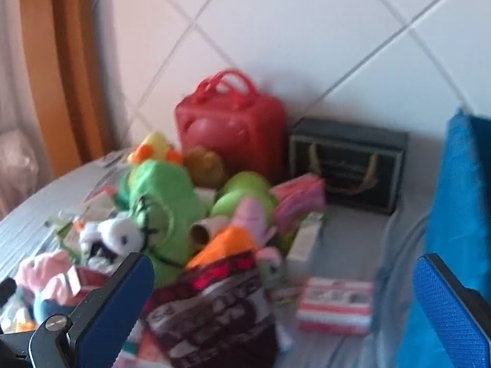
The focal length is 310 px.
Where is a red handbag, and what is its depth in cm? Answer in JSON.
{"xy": [226, 120], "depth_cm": 74.2}
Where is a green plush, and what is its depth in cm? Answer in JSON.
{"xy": [163, 202], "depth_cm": 50.6}
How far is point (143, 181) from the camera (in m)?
0.507
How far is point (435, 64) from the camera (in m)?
0.720
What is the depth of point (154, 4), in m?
0.816
